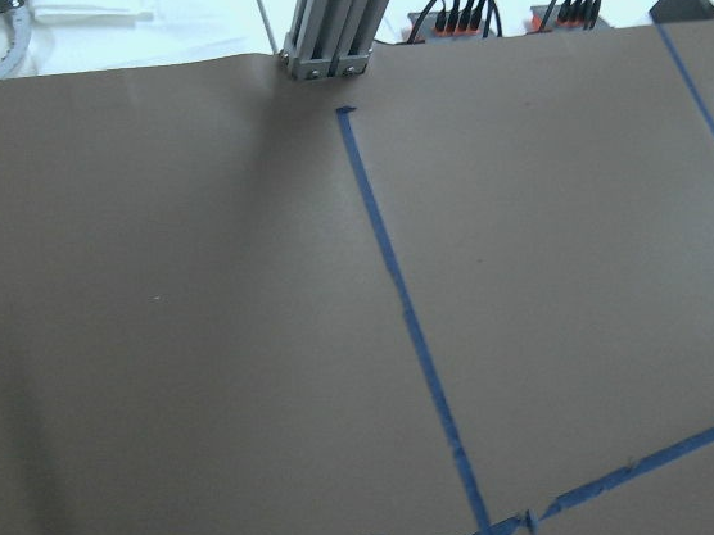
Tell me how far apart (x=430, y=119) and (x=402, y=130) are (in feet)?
0.10

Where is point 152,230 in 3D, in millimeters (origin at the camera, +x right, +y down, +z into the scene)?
(-141, -26, 417)

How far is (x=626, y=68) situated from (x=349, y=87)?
28.9 cm

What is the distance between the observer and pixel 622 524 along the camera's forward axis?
424mm

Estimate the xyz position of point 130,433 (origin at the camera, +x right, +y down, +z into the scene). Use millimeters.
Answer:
(-139, 101, 372)

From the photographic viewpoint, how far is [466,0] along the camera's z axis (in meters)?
0.69

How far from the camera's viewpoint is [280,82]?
1.574 ft

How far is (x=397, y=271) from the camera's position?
44.9 cm

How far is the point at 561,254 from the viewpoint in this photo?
48.9cm

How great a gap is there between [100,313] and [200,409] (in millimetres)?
90

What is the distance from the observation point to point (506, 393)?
0.44m

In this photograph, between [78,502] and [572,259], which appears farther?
[572,259]

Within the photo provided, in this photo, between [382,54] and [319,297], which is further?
[382,54]

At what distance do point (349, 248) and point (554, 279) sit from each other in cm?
17.0

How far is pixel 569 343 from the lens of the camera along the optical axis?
463mm

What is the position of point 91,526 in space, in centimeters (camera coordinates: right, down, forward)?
(-15.3, 14.9, 35.1)

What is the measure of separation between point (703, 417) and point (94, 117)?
1.701ft

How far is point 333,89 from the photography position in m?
0.49

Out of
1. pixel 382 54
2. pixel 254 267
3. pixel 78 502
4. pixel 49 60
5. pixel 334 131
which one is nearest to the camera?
pixel 78 502

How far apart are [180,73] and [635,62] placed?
0.44 metres

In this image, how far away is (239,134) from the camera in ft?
1.50

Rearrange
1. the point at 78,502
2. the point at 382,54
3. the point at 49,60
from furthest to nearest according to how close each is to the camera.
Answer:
the point at 49,60 → the point at 382,54 → the point at 78,502

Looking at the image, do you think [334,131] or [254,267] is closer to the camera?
[254,267]
